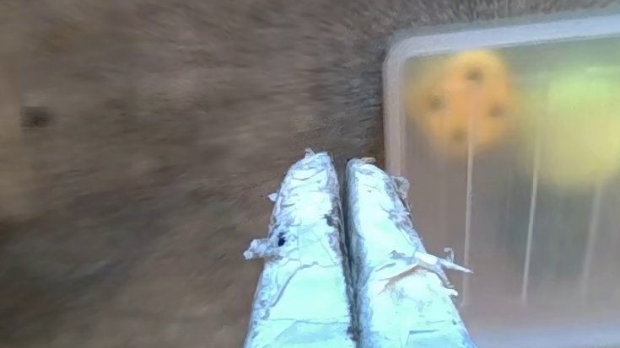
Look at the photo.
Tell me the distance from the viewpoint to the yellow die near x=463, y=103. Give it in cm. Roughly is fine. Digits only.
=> 28
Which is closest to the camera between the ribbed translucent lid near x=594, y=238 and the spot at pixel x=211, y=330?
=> ribbed translucent lid near x=594, y=238
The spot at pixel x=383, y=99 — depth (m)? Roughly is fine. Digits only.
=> 0.33
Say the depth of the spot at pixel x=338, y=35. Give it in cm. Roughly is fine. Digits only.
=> 32
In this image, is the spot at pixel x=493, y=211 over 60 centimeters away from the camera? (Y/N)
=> N
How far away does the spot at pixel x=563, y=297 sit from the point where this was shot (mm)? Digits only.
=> 321
